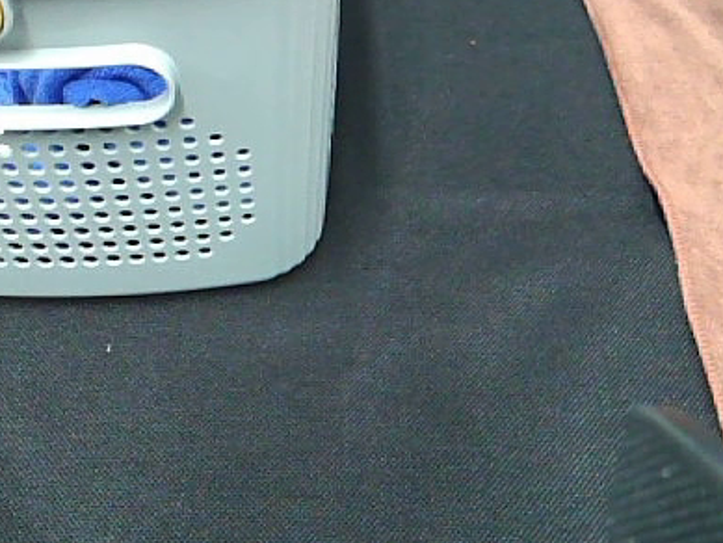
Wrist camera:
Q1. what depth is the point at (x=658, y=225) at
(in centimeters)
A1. about 47.2 cm

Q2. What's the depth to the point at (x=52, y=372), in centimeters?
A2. about 40.5 cm

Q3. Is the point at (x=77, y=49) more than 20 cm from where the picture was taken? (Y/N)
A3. Y

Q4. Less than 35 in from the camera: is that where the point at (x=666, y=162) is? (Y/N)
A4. Y

